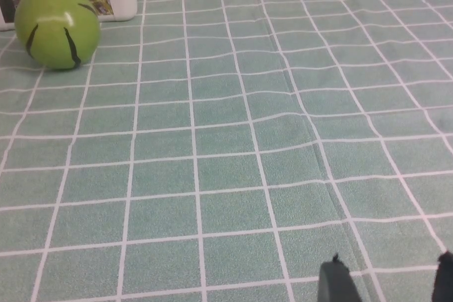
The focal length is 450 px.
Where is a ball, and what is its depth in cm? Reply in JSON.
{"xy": [58, 31], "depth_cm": 40.3}
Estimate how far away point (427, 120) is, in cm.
36.4
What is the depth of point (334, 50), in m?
0.456
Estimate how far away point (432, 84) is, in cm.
40.3
